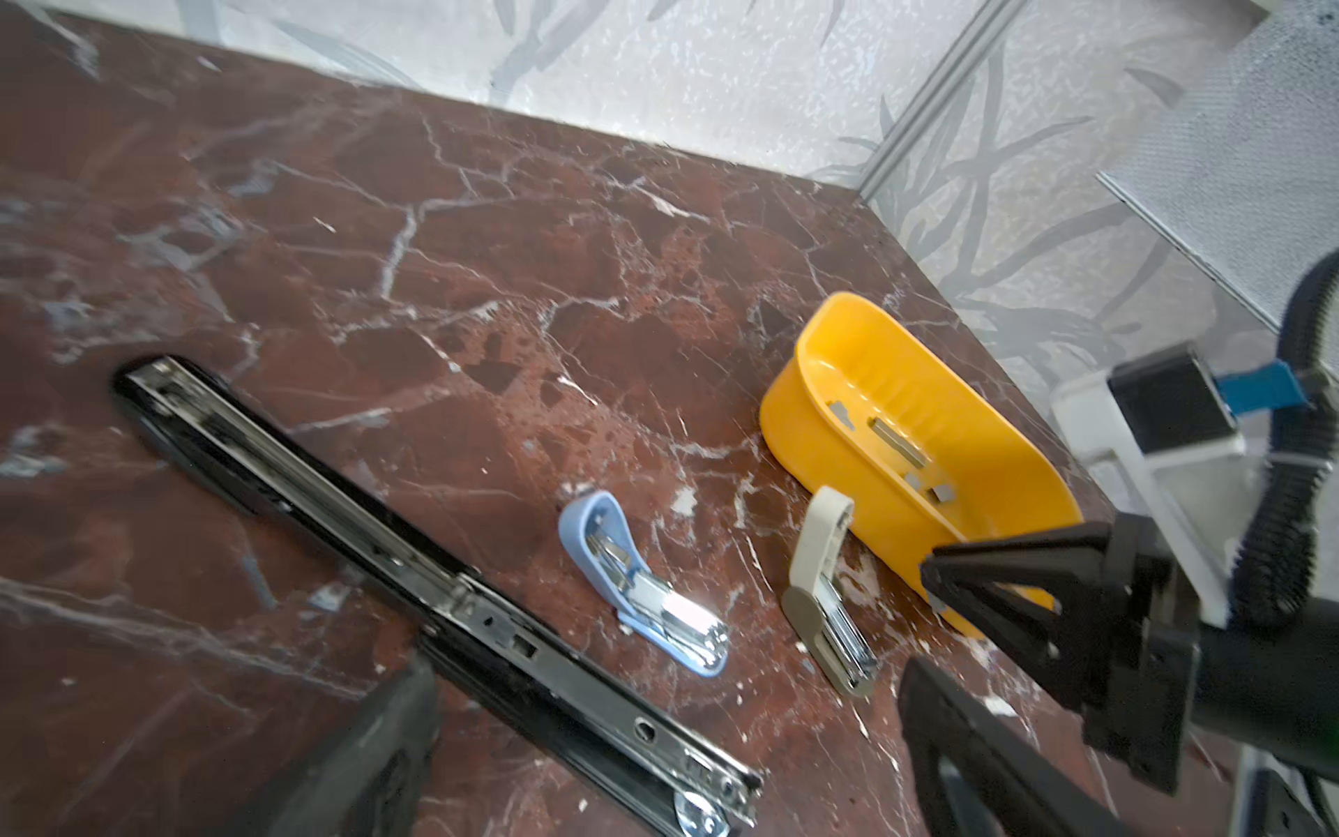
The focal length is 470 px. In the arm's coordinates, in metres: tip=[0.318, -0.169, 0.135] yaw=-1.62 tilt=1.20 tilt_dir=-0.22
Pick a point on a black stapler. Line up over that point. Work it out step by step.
Black stapler: pixel (405, 566)
Where the gripper would land: (524, 762)
Error right in the picture ≈ -0.062 m
Error up in the picture ≈ 0.054 m
Picture right, in the arm's axes = (cos(yaw), sin(yaw)) = (cos(-1.62), sin(-1.62)) = (-0.049, -0.999)
Picture up, in the arm's axes = (-sin(yaw), cos(yaw)) = (0.999, -0.049)
Move = error right × picture right + error up × picture up = -0.062 × (-0.049, -0.999) + 0.054 × (0.999, -0.049) = (0.057, 0.059) m
Goal = tip + move = (0.318, -0.169) + (0.057, 0.059) = (0.375, -0.110) m
Distance to move = √(0.057² + 0.059²) = 0.082 m
Lined up to begin with (within 0.02 m)? 0.082 ≥ 0.02, so no
